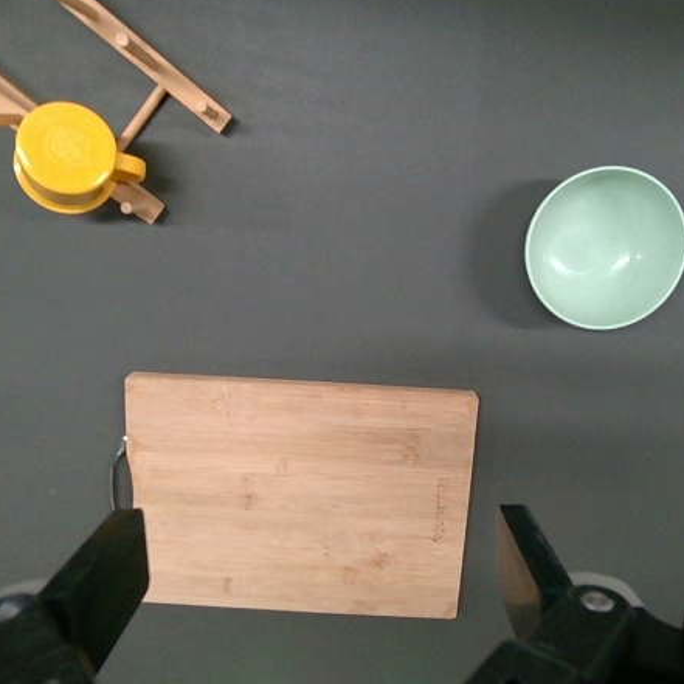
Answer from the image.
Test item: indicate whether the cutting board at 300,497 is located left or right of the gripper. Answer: Left, no doubt.
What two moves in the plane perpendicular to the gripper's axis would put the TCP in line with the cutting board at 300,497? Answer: Shift 2.0in to the left and 5.8in down.
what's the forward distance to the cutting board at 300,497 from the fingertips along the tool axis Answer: That'd be 15.9in.
